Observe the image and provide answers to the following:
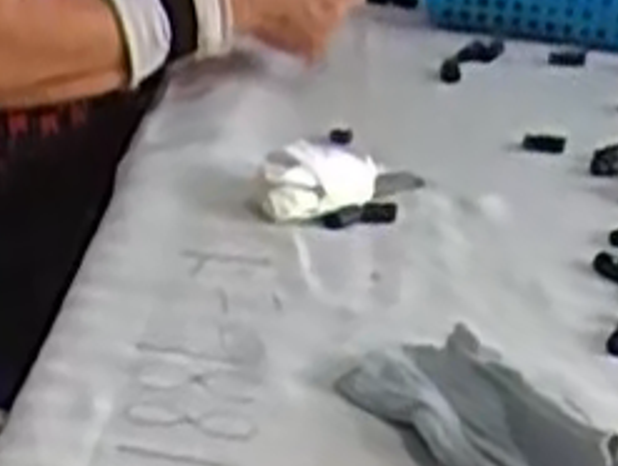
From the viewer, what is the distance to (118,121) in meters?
1.033

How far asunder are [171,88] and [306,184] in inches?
8.57

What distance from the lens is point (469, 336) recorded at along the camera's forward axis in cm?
72.7

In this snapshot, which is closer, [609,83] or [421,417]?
[421,417]

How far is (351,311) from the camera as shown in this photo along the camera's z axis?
77.6cm

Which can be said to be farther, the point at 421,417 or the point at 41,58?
the point at 41,58

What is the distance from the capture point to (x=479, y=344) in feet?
2.350

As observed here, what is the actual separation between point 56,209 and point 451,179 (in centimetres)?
32.3

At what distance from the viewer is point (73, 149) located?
1072 mm

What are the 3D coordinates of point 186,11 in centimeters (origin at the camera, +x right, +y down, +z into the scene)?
(-8.2, -14.6, 101.7)

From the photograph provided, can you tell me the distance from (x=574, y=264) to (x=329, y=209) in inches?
5.50

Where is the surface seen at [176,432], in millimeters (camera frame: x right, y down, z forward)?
(-59, 88, 665)

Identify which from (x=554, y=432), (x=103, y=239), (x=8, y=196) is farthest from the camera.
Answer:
(x=8, y=196)

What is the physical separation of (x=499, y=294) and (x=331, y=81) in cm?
38.0

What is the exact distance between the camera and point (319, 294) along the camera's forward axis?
0.789m

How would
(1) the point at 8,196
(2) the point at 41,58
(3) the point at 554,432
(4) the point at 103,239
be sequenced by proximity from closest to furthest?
(3) the point at 554,432 < (4) the point at 103,239 < (2) the point at 41,58 < (1) the point at 8,196

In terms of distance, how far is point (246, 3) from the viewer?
1040mm

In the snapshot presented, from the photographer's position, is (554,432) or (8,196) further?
(8,196)

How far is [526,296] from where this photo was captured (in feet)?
2.626

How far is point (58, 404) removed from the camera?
666mm

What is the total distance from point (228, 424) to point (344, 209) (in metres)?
0.230

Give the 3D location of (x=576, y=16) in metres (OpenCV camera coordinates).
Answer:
(0.205, -0.165, 1.203)

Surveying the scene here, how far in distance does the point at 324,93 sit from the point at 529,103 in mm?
147
